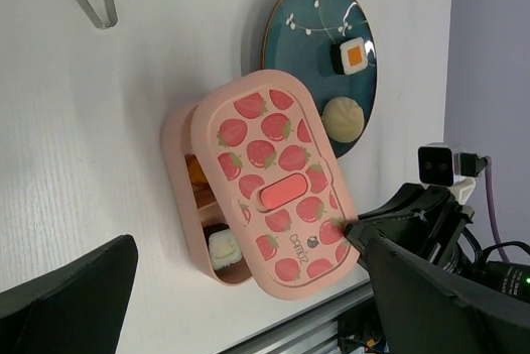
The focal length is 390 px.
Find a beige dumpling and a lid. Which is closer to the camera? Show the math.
Beige dumpling: at (343, 116), depth: about 48.6 cm
Lid: at (260, 141), depth: about 30.1 cm
Comparison: 30.1 < 48.6
Closer: lid
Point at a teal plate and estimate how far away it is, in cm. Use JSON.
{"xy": [315, 15], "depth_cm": 47.4}
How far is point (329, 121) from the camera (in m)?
0.492
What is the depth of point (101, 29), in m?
0.325
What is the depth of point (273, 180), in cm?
30.9
